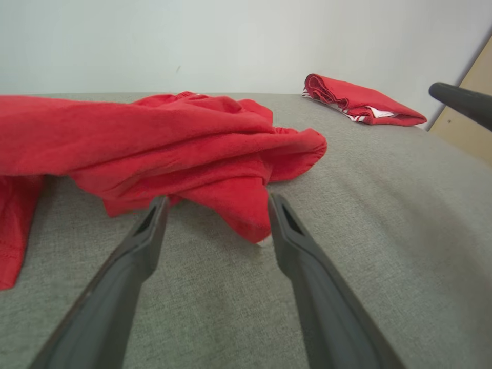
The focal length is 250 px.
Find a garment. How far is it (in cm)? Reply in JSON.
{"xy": [361, 103], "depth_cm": 40.1}
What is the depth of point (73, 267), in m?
0.136
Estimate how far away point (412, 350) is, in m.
0.146
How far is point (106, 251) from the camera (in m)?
0.146
